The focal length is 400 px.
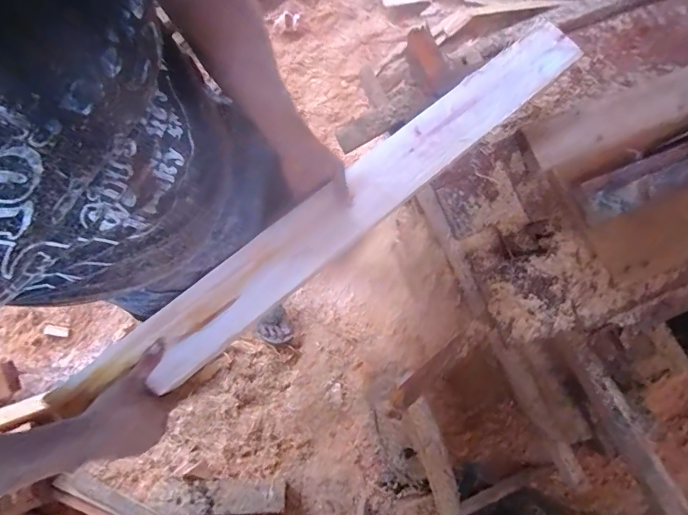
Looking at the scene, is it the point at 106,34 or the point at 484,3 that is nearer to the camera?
the point at 106,34

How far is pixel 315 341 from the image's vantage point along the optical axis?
121.8 cm

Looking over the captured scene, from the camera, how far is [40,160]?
222 millimetres

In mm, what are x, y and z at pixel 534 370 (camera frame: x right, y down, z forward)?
(373, 221, 781)

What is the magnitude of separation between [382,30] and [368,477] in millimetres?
1467

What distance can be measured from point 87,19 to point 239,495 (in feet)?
3.871

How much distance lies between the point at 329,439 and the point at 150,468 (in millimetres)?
531

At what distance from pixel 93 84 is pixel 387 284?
107.9cm

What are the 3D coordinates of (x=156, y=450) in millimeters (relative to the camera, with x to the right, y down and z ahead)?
(-547, 566, 1170)

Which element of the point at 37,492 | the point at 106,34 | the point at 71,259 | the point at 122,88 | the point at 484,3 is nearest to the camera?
the point at 106,34

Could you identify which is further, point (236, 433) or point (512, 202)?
point (236, 433)

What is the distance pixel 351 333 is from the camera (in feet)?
3.978

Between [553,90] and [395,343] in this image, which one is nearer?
[553,90]

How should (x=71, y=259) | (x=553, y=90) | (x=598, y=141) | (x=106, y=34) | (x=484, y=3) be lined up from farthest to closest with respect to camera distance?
(x=484, y=3) → (x=553, y=90) → (x=598, y=141) → (x=71, y=259) → (x=106, y=34)

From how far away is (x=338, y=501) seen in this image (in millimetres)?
1096

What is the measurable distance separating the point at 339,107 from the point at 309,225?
3.141ft

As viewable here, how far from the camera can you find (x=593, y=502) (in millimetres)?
852

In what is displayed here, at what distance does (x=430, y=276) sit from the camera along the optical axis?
912 millimetres

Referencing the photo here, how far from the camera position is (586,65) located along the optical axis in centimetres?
83.1

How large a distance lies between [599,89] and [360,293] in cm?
78.5

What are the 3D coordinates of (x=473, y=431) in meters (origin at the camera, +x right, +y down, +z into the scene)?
(0.335, 0.451, 1.031)

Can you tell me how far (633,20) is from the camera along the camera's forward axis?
0.866m

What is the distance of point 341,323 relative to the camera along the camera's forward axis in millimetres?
1228
